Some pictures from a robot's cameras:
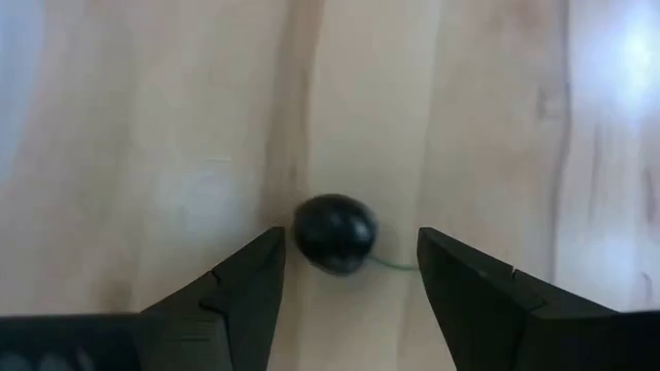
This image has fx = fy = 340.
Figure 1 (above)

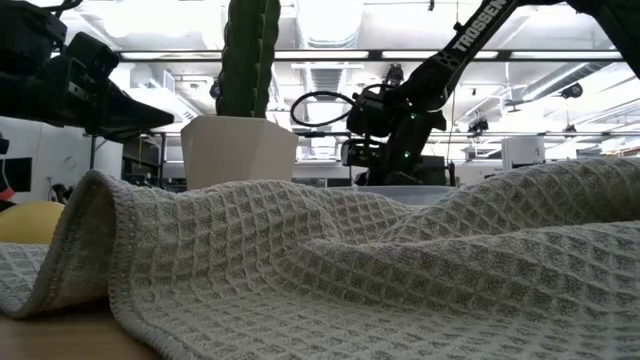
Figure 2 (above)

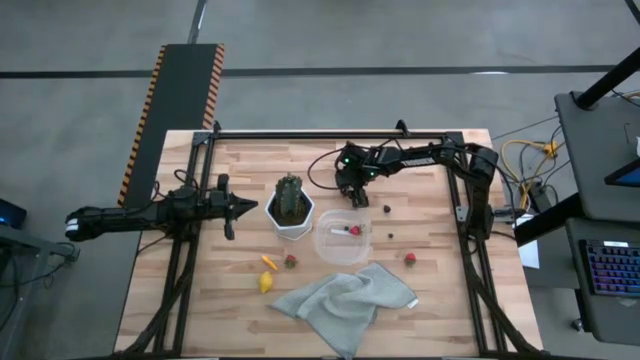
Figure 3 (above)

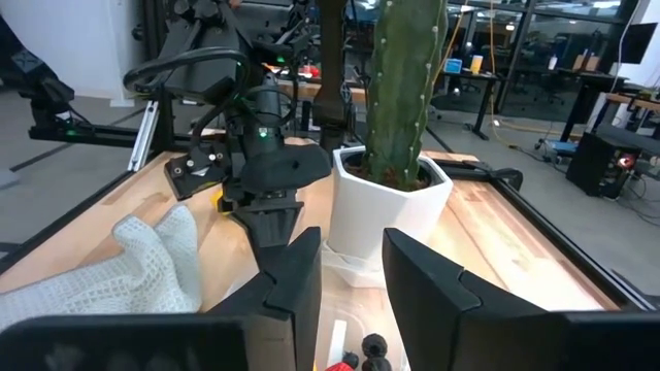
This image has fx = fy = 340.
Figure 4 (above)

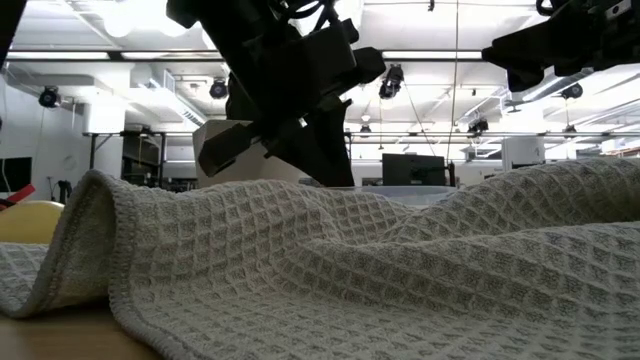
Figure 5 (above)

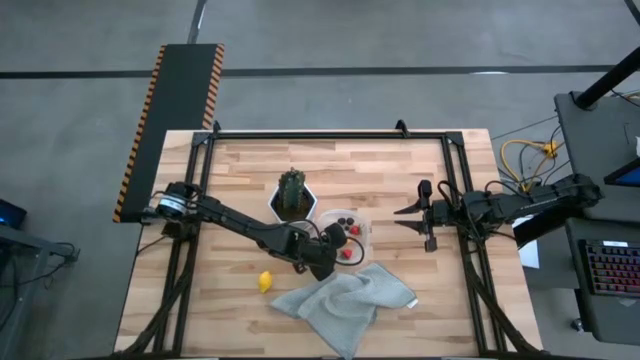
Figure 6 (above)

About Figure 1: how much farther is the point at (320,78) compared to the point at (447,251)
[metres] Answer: 0.033
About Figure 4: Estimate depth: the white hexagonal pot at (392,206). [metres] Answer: 0.354
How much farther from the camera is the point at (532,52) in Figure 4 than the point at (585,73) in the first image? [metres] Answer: 4.276
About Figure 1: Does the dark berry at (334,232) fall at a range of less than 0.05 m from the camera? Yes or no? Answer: No.
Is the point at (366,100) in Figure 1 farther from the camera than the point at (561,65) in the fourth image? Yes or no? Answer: No.
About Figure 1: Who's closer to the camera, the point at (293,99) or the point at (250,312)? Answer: point at (250,312)
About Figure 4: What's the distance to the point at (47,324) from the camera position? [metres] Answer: 0.034
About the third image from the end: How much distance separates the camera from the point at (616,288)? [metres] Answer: 0.435
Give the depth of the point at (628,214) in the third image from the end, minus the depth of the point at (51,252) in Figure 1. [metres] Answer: 2.615
